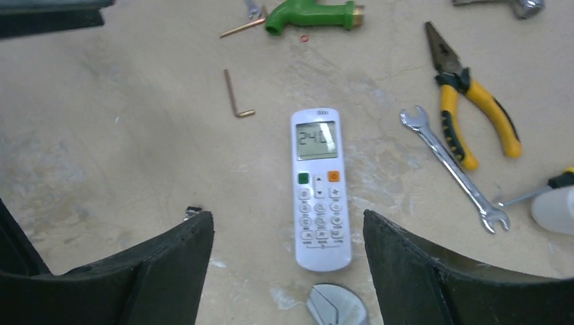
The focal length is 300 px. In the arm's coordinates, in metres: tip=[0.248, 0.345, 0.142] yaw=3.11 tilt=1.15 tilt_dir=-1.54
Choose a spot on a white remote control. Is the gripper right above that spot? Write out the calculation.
White remote control: pixel (323, 254)
Where the gripper would land: (304, 237)
Offset right in the picture ≈ 0.015 m
Offset up in the picture ≈ -0.014 m
Picture right, in the arm's axes = (cos(yaw), sin(yaw)) = (cos(3.11), sin(3.11)) = (-1.000, 0.032)
Picture up, in the arm's axes = (-sin(yaw), cos(yaw)) = (-0.032, -1.000)
Move = offset right · picture right + offset up · picture up = 0.015 · (-1.000, 0.032) + (-0.014) · (-0.032, -1.000) = (-0.015, 0.014) m
New position = tip + move = (0.248, 0.345) + (-0.015, 0.014) = (0.233, 0.359) m
Length of the move = √((-0.015)² + 0.014²) = 0.021 m
Lined up (within 0.02 m)? 0.021 ≥ 0.02, so no
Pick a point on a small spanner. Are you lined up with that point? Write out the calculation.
Small spanner: pixel (493, 216)
Where the gripper would land: (304, 237)
Offset right in the picture ≈ 0.160 m
Offset up in the picture ≈ 0.017 m
Picture right, in the arm's axes = (cos(yaw), sin(yaw)) = (cos(3.11), sin(3.11)) = (-1.000, 0.032)
Picture up, in the arm's axes = (-sin(yaw), cos(yaw)) = (-0.032, -1.000)
Move = offset right · picture right + offset up · picture up = 0.160 · (-1.000, 0.032) + 0.017 · (-0.032, -1.000) = (-0.161, -0.012) m
New position = tip + move = (0.248, 0.345) + (-0.161, -0.012) = (0.087, 0.333) m
Length of the move = √((-0.161)² + (-0.012)²) = 0.161 m
Lined up (within 0.02 m)? 0.161 ≥ 0.02, so no
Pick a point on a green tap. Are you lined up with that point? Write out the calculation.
Green tap: pixel (313, 15)
Where the gripper would land: (304, 237)
Offset right in the picture ≈ 0.012 m
Offset up in the picture ≈ 0.228 m
Picture right, in the arm's axes = (cos(yaw), sin(yaw)) = (cos(3.11), sin(3.11)) = (-1.000, 0.032)
Picture up, in the arm's axes = (-sin(yaw), cos(yaw)) = (-0.032, -1.000)
Move = offset right · picture right + offset up · picture up = 0.012 · (-1.000, 0.032) + 0.228 · (-0.032, -1.000) = (-0.019, -0.228) m
New position = tip + move = (0.248, 0.345) + (-0.019, -0.228) = (0.229, 0.117) m
Length of the move = √((-0.019)² + (-0.228)²) = 0.229 m
Lined up (within 0.02 m)? 0.229 ≥ 0.02, so no
